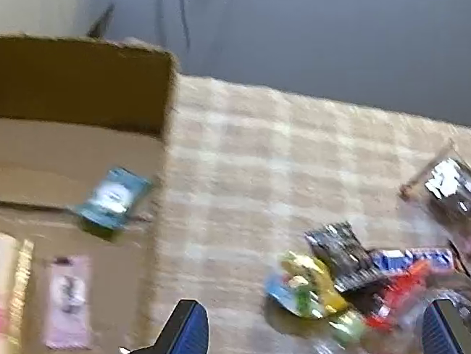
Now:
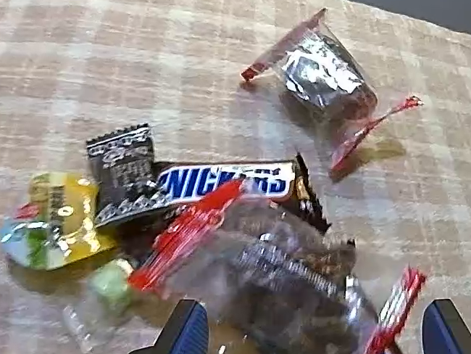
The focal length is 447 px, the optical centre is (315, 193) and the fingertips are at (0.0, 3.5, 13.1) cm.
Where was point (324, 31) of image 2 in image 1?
[455, 156]
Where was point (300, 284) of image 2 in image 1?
out of view
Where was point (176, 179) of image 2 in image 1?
[383, 259]
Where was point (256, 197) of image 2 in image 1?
[438, 271]
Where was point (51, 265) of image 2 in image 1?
[314, 315]
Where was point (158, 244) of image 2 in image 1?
[386, 301]
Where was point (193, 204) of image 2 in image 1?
[400, 275]
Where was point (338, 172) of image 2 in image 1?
[470, 255]
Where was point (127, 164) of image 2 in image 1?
[350, 249]
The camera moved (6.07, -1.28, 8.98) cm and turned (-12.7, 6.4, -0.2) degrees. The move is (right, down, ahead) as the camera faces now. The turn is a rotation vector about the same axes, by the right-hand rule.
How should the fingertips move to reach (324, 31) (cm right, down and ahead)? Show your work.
In image 1: (455, 156)
Lens distortion: too large to triangulate
Depth by eye ≈ 20.6 cm
Right of the camera ≈ 0.5 cm
Down from the camera ≈ -7.8 cm
Offset = (right, down, depth) - fingertips = (0.5, -7.8, 20.6) - (0.0, 3.5, 13.1) = (0.5, -11.3, 7.5) cm
Between the fingers? no
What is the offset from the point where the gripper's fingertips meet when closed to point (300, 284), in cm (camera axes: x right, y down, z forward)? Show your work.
In image 1: out of view, so can't triangulate
Depth by eye ≈ 13.2 cm
Right of the camera = (x - centre x) * depth / focal length = (300 - 315) * 13.2 / 447 = -0.4 cm
Down from the camera = (y - centre y) * depth / focal length = (284 - 193) * 13.2 / 447 = 2.7 cm
Offset = (right, down, depth) - fingertips = (-0.4, 2.7, 13.2) - (0.0, 3.5, 13.1) = (-0.4, -0.8, 0.1) cm
Between the fingers? yes
